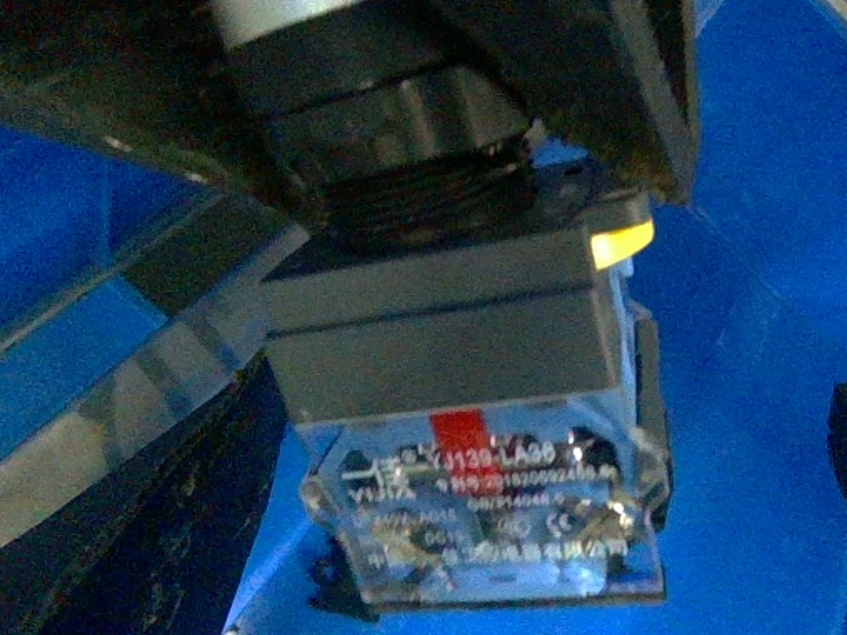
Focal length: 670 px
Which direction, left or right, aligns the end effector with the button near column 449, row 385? left
